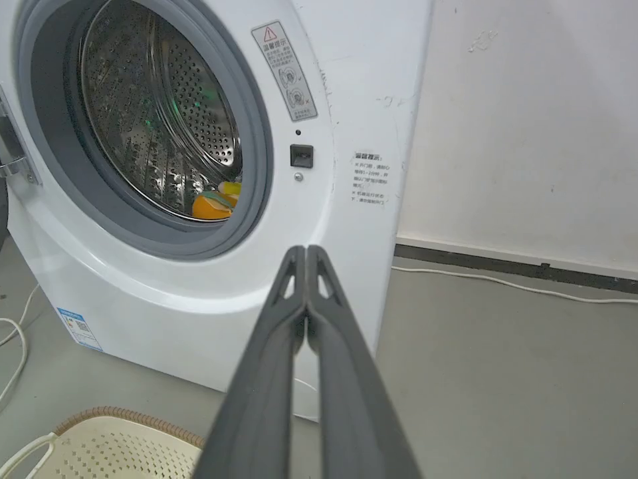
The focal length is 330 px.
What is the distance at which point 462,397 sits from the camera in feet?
2.020

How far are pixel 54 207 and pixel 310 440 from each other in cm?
55.1

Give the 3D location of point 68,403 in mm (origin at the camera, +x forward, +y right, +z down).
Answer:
(581, -478, 313)

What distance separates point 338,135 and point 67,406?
0.705 metres

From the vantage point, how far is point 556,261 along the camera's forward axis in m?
0.825

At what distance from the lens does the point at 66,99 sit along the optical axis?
0.419 m

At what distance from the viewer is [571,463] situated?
20.54 inches

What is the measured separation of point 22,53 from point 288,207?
1.135ft

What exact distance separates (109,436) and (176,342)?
0.154 meters

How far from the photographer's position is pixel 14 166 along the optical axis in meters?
0.406

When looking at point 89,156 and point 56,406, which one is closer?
point 89,156

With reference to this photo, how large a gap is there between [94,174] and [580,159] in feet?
3.021

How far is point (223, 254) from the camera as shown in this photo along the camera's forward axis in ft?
1.365

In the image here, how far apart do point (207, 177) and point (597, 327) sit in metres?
0.911

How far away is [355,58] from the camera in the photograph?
0.239 meters

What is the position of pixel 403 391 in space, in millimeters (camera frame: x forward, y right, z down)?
(625, 157, 286)

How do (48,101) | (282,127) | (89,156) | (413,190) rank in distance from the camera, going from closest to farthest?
(282,127) < (48,101) < (89,156) < (413,190)

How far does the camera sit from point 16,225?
1.576ft

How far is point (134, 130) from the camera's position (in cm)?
52.2

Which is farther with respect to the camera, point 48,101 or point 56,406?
point 56,406

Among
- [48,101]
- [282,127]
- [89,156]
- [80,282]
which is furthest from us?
[80,282]

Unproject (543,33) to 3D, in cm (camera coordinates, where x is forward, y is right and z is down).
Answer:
(61.6, 42.1, -38.7)

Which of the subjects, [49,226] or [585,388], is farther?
[585,388]
